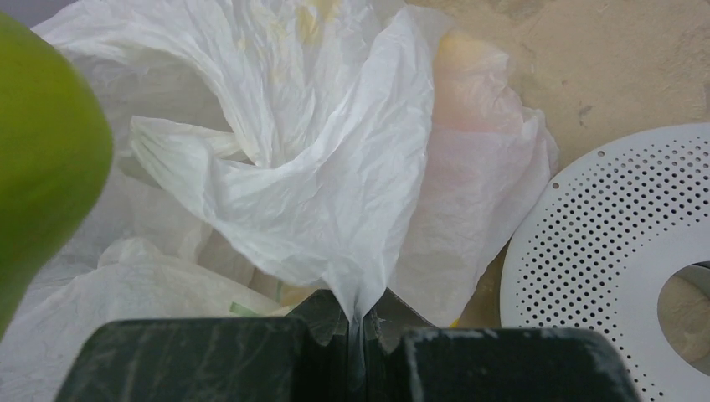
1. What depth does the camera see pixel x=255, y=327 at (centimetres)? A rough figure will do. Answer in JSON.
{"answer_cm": 3}
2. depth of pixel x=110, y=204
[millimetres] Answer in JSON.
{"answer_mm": 232}
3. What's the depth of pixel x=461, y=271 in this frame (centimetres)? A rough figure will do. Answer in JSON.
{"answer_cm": 20}
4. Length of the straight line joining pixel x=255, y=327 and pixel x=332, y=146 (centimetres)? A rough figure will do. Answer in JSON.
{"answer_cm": 10}
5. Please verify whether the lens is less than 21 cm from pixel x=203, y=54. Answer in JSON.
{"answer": true}
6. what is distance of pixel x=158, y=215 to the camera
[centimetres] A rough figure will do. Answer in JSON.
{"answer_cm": 24}
